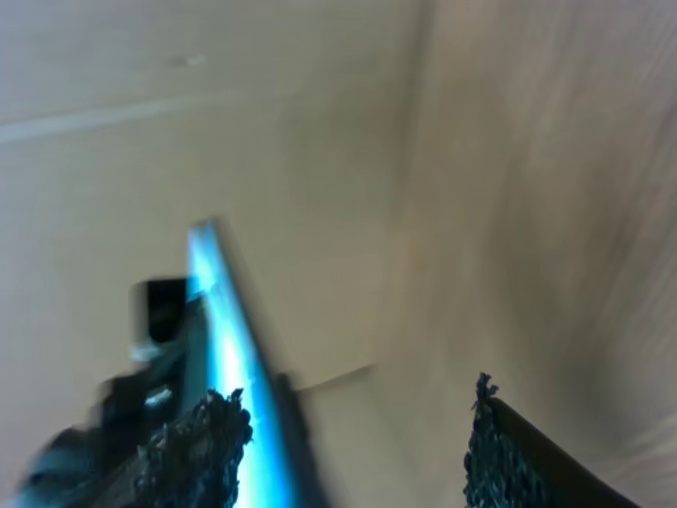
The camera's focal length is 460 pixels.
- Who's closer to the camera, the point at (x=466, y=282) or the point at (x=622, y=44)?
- The point at (x=622, y=44)
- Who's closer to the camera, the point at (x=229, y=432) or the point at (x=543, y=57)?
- The point at (x=229, y=432)
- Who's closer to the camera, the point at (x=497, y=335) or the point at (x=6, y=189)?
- The point at (x=6, y=189)
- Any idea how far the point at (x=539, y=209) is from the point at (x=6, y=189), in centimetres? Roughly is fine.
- 46 centimeters
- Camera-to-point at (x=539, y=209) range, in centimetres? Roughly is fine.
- 37 centimeters
